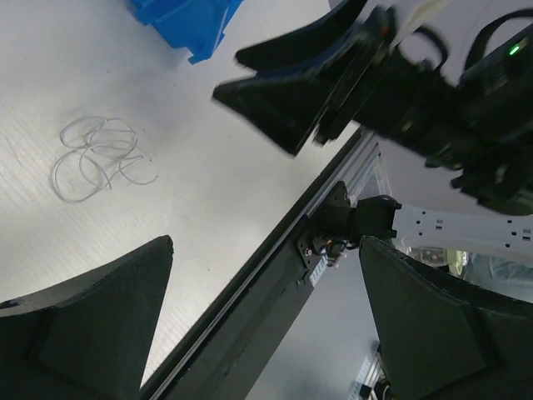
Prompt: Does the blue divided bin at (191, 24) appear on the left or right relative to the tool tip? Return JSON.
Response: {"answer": "left"}

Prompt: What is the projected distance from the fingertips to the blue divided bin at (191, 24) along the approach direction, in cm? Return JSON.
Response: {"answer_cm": 26.5}

